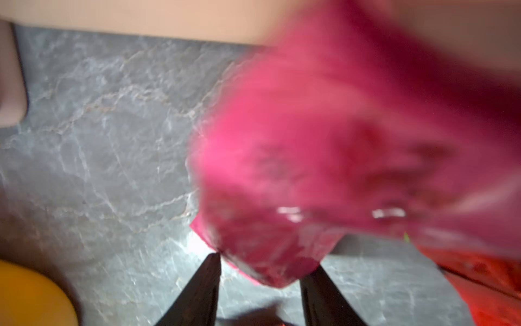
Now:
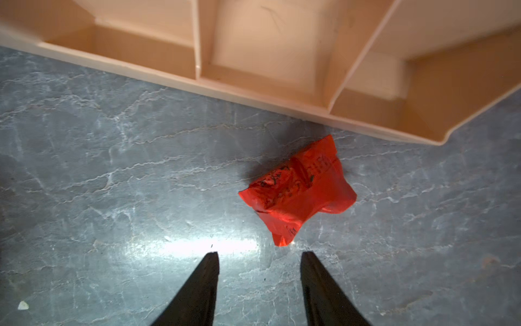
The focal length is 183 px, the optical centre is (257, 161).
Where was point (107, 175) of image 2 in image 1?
[185, 197]
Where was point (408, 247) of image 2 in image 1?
out of view
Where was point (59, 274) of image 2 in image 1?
[143, 310]
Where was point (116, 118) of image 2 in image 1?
[191, 114]
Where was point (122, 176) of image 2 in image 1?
[204, 198]
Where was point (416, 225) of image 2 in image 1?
out of view
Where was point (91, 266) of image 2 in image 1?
hidden
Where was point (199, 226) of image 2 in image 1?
hidden
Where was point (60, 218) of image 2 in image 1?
[137, 249]
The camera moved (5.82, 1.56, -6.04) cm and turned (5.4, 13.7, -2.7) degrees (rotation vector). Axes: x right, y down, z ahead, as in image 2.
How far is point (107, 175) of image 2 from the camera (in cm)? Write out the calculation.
In image 1: (185, 197)
Lens distortion: small
With the camera's turn undone = (185, 197) rotated by (-5.4, -13.7, 2.7) degrees = (123, 217)
Shift in y = 217 - 175 = 42 px
Pixels from centre = 217 - 161 = 56 px
Depth = (focal length * move down - pixels from centre * move ahead) / shift = (183 * 1.56 - 56 * (-6.04)) / 42 = (285.48 - (-338.24)) / 42 = 623.72 / 42 = 14.9 cm
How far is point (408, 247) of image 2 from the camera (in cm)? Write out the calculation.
In image 1: out of view, so can't triangulate
Estimated depth ≈ 18.5 cm
